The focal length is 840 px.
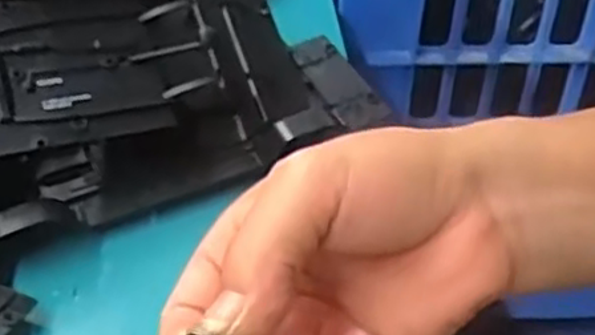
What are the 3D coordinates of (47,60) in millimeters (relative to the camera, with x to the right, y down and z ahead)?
(-106, -45, 357)

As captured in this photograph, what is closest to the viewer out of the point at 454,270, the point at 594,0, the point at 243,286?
the point at 243,286

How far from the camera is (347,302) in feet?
0.91

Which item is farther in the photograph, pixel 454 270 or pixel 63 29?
pixel 63 29

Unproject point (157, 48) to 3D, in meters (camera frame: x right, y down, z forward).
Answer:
(-0.062, -0.053, 0.375)

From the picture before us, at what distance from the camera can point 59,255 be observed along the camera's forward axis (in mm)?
359

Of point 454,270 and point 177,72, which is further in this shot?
point 177,72

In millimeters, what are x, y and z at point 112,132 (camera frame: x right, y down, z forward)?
(-79, -15, 358)

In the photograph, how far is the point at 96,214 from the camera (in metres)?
0.37

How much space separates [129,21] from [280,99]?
0.252 ft

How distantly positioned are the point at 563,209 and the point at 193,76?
174mm

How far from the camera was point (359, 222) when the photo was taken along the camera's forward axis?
243mm

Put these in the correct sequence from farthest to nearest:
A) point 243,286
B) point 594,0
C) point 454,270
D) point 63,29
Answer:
1. point 594,0
2. point 63,29
3. point 454,270
4. point 243,286

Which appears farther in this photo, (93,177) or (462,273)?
(93,177)

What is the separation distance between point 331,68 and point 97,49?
0.386ft

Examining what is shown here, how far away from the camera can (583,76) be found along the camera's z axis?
22.32 inches

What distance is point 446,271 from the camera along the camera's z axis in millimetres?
259

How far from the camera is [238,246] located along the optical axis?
0.23 metres

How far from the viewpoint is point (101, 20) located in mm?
372

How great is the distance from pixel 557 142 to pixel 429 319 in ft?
0.25

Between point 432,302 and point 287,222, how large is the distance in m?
0.06

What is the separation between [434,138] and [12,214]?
0.586 ft

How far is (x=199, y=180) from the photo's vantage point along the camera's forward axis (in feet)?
1.25
